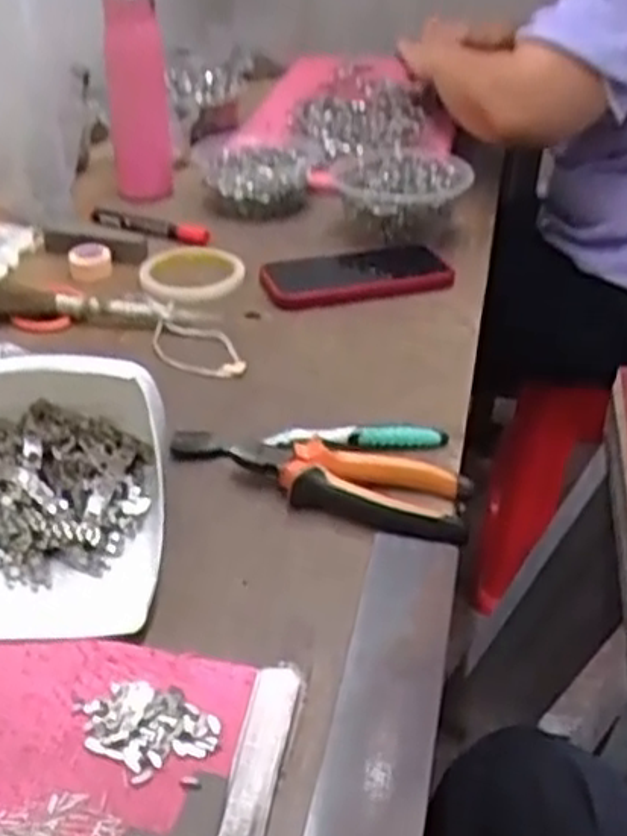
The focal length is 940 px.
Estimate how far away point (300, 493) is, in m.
0.594
